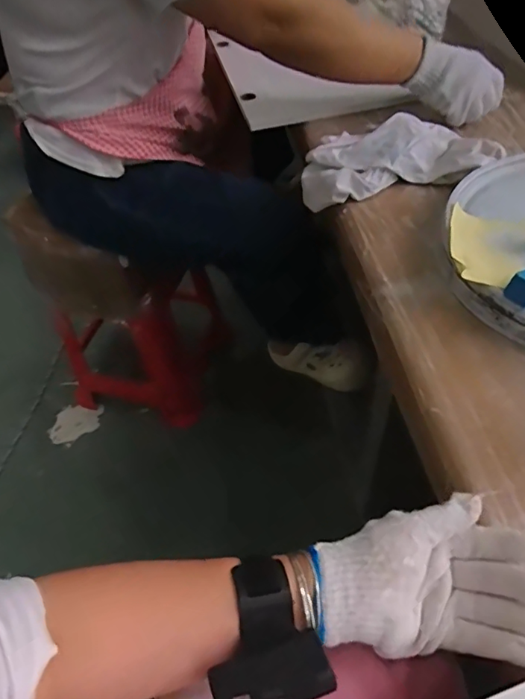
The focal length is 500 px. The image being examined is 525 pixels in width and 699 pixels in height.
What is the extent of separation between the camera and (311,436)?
1.373 m

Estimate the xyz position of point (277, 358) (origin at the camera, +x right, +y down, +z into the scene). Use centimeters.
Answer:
(3.4, 1.9, 111.2)

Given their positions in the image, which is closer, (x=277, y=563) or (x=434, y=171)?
(x=277, y=563)

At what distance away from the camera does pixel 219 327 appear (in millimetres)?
1323

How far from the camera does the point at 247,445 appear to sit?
139.1 cm

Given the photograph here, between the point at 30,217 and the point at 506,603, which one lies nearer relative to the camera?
the point at 506,603

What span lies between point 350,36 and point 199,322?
81.1 centimetres

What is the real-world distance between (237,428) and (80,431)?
421 millimetres

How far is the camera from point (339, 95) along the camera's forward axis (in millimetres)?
798

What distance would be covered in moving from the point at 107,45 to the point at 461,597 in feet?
2.506

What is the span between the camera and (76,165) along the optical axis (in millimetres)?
786

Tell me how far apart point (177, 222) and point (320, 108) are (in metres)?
0.306

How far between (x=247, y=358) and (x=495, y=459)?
0.992 m

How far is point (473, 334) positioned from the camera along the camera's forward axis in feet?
1.579

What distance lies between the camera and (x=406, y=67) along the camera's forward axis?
65.8 centimetres

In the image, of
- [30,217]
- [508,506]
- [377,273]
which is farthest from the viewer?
[30,217]

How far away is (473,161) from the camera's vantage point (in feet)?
1.961

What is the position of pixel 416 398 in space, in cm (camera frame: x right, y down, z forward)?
(13.8, 4.4, 45.0)

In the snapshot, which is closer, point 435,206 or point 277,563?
point 277,563

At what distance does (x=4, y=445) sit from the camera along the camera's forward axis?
4.415ft

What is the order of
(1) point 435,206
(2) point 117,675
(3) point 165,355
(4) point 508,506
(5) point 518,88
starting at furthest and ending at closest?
1. (3) point 165,355
2. (5) point 518,88
3. (1) point 435,206
4. (4) point 508,506
5. (2) point 117,675

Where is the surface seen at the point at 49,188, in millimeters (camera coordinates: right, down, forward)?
(-358, -270, 844)

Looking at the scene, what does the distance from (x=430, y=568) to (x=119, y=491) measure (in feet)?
3.811
